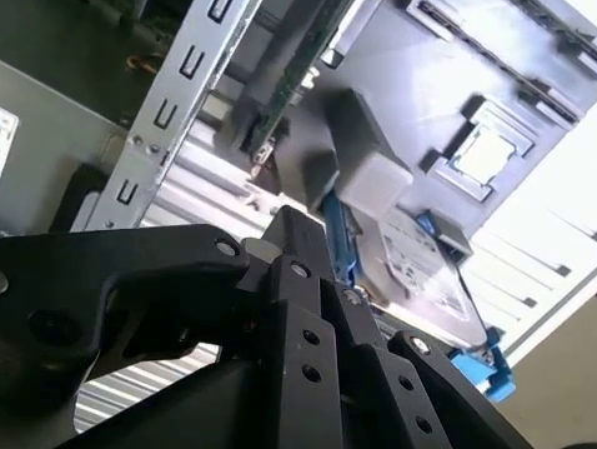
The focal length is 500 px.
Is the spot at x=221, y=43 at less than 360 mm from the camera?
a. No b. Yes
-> b
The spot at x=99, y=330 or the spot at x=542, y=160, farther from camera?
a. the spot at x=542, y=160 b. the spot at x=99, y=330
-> a
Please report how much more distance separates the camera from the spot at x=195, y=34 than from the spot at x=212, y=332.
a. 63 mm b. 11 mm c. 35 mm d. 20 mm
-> a
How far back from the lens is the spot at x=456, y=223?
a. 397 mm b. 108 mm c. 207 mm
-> a
